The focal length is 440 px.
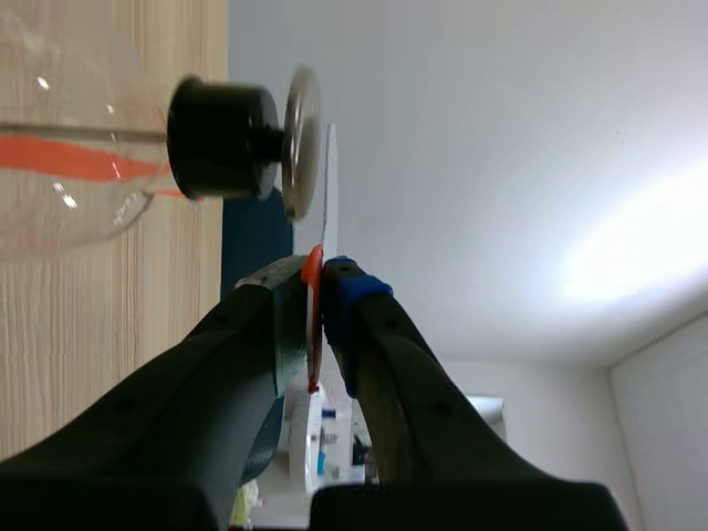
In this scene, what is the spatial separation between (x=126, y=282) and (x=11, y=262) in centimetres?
10.7

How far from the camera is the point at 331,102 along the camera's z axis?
116.3 centimetres

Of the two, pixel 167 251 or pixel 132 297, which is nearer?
pixel 132 297

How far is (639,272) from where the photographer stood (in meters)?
1.812

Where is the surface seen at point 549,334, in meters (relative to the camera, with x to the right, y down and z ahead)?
(1.038, 0.396, 2.376)

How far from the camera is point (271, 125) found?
0.454 ft

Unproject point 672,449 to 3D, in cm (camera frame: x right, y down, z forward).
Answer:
(158.2, 95.1, 217.1)

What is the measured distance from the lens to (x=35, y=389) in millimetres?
232

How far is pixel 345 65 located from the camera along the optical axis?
3.495ft

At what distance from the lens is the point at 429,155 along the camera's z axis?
131.9 centimetres

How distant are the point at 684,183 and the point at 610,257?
0.430m

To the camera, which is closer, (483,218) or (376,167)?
(376,167)

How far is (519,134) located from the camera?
123.8 cm

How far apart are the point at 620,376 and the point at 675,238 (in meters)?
1.339

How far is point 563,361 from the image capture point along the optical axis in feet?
8.728

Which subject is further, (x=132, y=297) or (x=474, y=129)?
(x=474, y=129)

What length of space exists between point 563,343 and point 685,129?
1.537 m

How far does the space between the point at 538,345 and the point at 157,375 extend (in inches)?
105.73

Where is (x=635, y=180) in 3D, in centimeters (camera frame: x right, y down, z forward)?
(87.8, -26.2, 136.9)

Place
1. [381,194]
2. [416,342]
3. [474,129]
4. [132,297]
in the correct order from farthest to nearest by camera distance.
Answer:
[381,194], [474,129], [132,297], [416,342]

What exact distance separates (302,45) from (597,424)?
264.7cm

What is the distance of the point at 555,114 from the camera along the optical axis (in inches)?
46.19

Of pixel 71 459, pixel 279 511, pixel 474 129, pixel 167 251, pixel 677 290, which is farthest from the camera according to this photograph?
pixel 279 511
